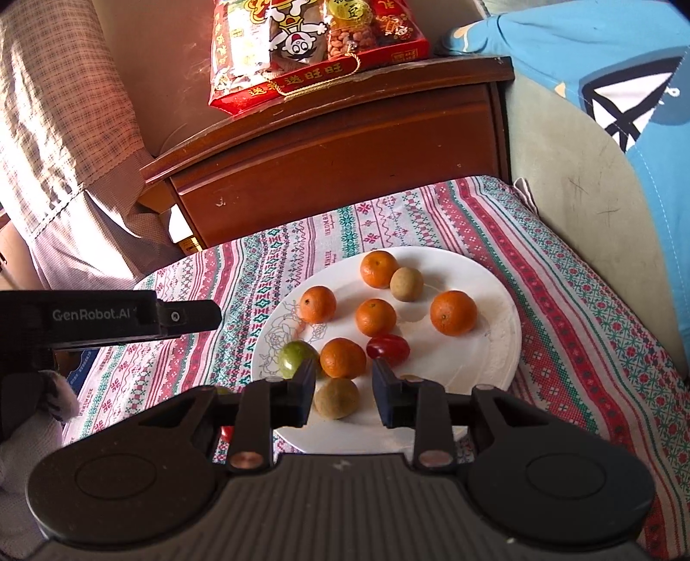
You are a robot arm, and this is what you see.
Input: In the image, to move the brownish-green fruit located at 336,400 to the small orange located at 377,267, is the direction down or up?
Output: up
Input: left or right: which way does the small orange located at 377,267 go to reach the white plate located at 485,355?
Output: right
Input: Which horizontal direction in the frame leads the brownish-green fruit located at 336,400 to the white plate located at 485,355?
Output: right
Input: Going from the red cherry tomato located at 391,347 to the brownish-green fruit located at 336,400, what are the camera-frame left/right, up/down and forward/back distances?
Output: left 3.7 centimeters, down 2.9 centimeters and back 2.3 centimeters
Input: Given a maximum jaw aperture of 7 centimeters, is the brownish-green fruit located at 336,400 narrow enough to be grasped between the jaws? Yes or no?
Output: yes
